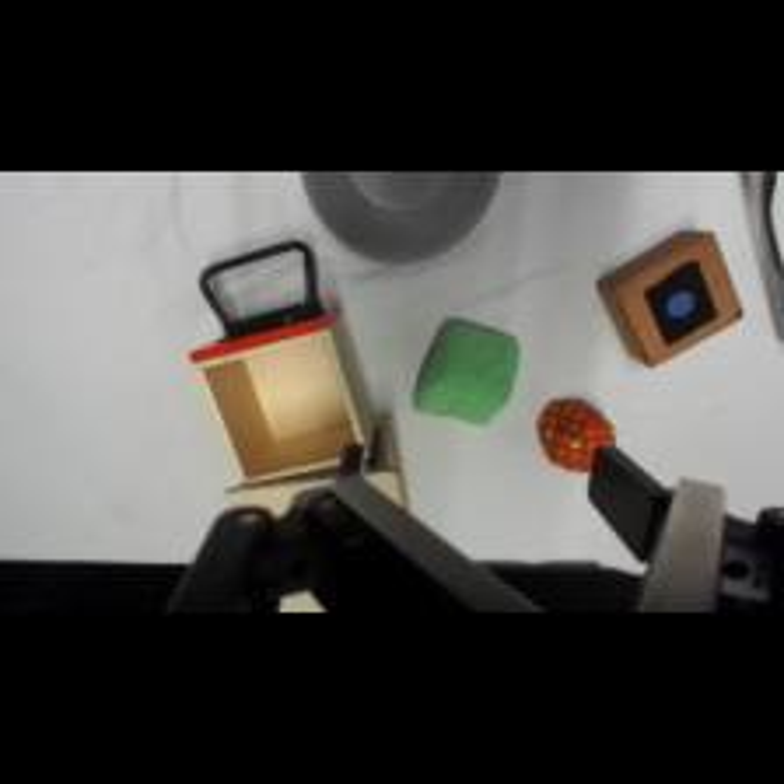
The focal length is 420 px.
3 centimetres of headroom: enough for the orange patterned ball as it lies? nope
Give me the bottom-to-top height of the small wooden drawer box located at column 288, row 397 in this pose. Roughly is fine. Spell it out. eight centimetres
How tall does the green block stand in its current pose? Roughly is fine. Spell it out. four centimetres
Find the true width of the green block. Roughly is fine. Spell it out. nine centimetres
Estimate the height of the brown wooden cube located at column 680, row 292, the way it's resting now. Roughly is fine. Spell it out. four centimetres
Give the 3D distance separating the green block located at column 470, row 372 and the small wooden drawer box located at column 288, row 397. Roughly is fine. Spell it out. nineteen centimetres
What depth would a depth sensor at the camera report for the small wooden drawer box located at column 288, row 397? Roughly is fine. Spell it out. forty-four centimetres
